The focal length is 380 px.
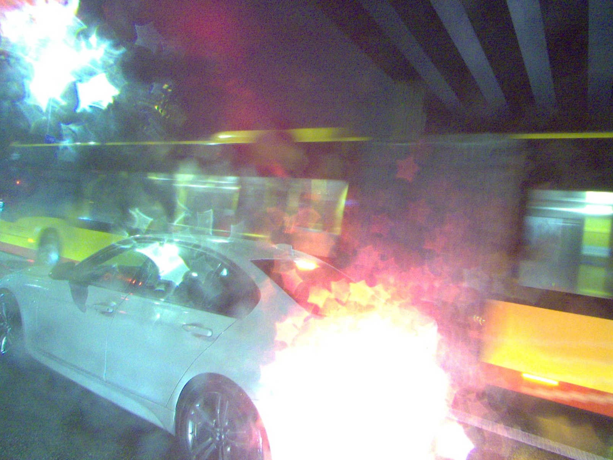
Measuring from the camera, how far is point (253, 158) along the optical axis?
5.59 metres

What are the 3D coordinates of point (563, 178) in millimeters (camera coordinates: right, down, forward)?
(2535, -487, 3800)

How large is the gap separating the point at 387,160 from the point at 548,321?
2.34 meters

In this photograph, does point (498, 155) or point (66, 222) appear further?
point (66, 222)

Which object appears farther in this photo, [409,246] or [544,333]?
[409,246]

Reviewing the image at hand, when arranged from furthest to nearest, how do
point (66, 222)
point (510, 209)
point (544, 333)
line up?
point (66, 222) > point (510, 209) > point (544, 333)

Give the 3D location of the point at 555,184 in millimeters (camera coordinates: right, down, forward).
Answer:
(2449, -433, 3787)

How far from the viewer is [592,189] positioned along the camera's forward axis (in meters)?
3.65

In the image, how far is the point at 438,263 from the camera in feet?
13.8

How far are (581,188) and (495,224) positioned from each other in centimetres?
81

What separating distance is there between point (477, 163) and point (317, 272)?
242 cm

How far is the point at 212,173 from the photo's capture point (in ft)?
19.5

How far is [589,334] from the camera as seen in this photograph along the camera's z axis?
3.54 meters

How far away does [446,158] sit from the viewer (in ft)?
14.1

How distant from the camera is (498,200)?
4.03 metres

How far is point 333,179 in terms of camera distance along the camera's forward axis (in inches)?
192

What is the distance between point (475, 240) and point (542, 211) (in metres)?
0.67

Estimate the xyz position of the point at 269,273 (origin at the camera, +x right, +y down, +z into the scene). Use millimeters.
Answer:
(-255, 290, 2608)

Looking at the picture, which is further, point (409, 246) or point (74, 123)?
point (74, 123)

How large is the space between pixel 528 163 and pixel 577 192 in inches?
20.2

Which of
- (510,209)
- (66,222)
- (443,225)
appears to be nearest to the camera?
(510,209)

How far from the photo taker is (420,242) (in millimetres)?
4308

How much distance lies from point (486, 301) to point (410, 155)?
177 centimetres
